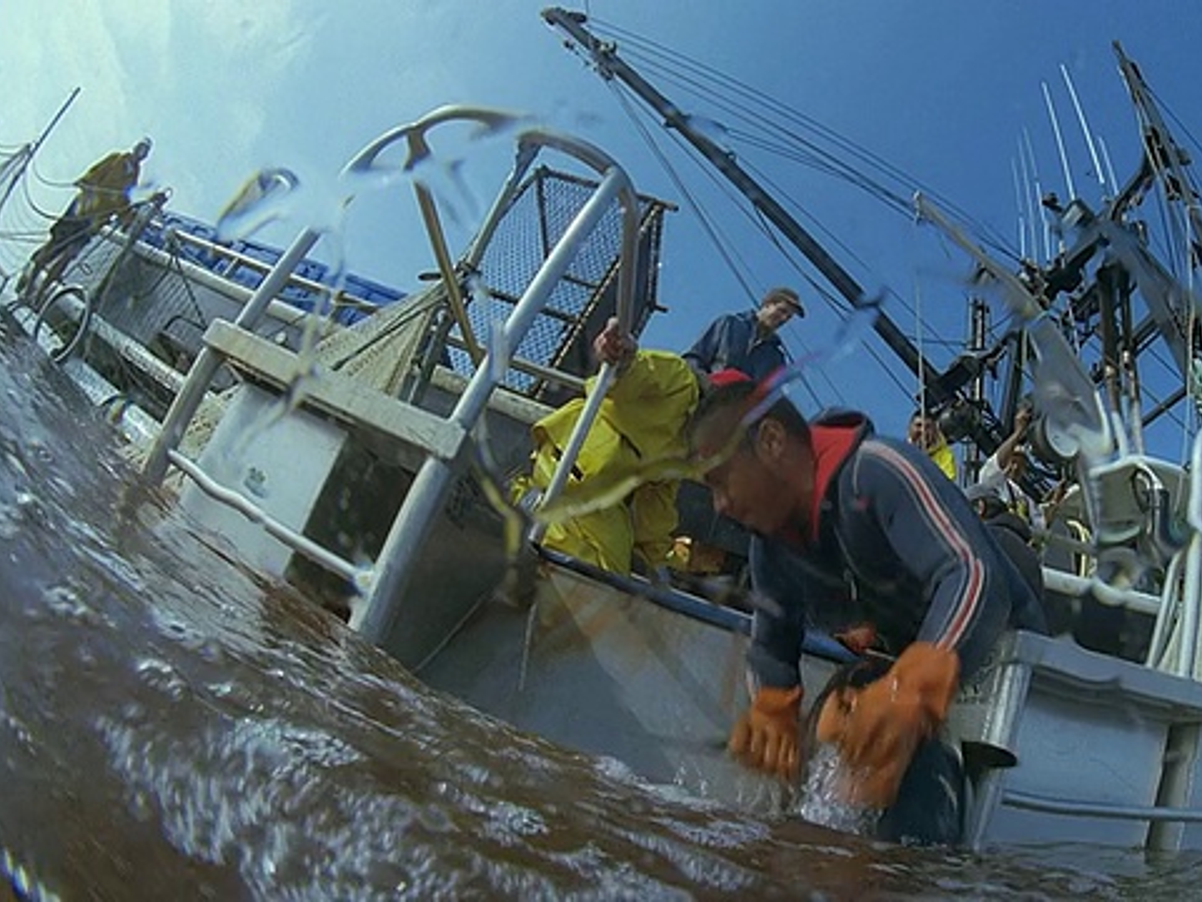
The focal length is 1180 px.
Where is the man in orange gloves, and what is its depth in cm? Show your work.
Location: (850, 577)
Edge pixels: (749, 382), (895, 798)
Span in the image = sqrt((895 - 749)^2 + (798 - 382)^2) = 441 px
True span ≈ 86.5 cm
Distance = focal length * true span / span in the image = 1180 * 86.5 / 441 = 231.5 cm
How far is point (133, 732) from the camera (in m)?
2.17
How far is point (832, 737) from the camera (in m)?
2.34
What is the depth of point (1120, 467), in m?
2.61
